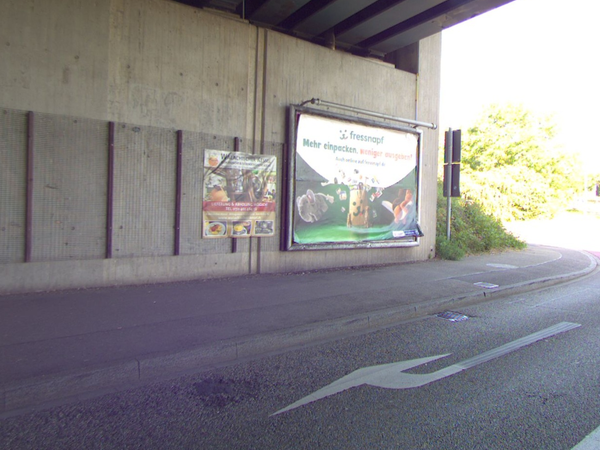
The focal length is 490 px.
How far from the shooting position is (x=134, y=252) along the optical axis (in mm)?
7905

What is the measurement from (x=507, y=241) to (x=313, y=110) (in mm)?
9806

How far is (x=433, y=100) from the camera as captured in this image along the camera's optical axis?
11957 millimetres

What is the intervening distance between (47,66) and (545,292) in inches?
353

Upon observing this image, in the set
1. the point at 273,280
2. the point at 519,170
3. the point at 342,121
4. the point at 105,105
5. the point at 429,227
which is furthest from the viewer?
the point at 519,170

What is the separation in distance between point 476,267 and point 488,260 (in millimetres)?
1543

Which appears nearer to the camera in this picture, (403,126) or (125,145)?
(125,145)

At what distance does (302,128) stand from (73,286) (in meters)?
4.77

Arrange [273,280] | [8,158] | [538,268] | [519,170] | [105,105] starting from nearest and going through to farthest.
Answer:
[8,158] → [105,105] → [273,280] → [538,268] → [519,170]

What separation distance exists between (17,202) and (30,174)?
1.30 ft

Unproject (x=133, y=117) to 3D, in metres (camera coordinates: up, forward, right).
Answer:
(1.62, 7.77, -2.58)

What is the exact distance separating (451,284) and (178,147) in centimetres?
522

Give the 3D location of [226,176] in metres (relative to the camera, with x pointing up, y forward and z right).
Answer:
(0.83, 8.72, -1.27)

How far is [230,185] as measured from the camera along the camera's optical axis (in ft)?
28.7

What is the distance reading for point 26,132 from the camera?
22.8ft

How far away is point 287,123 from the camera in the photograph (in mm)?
9457

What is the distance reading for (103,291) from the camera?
7.26 meters

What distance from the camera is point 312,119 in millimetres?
9719

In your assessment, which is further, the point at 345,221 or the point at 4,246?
the point at 345,221

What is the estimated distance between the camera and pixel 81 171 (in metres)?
7.39

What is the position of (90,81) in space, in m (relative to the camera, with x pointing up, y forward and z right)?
(2.04, 7.41, -3.09)

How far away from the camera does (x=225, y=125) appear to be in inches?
342
